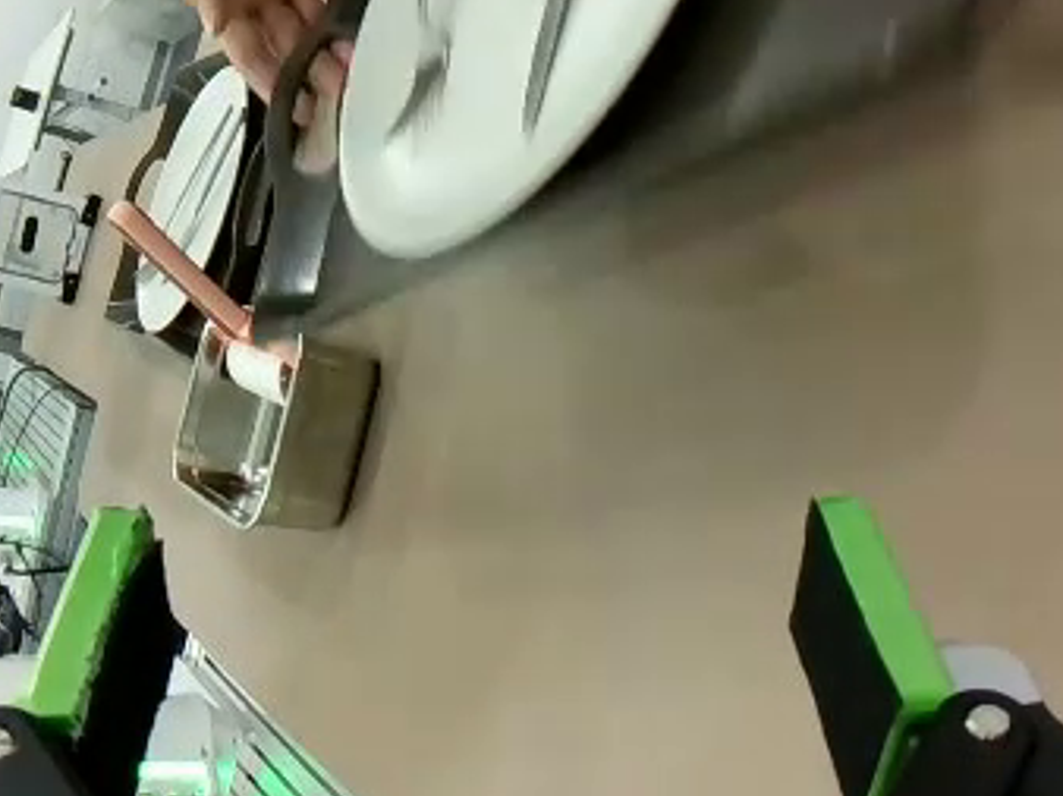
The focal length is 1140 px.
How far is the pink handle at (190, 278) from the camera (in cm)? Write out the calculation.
Real span ≈ 11.4 cm
Edges: (114, 206), (248, 334)
Apparent span = sqrt((248 - 114)^2 + (334 - 206)^2) = 185 px
Distance = focal length * real span / apparent span = 1140 * 11.4 / 185 = 70.2 cm
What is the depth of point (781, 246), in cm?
41.9
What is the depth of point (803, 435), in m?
0.382
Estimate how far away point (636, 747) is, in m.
0.398
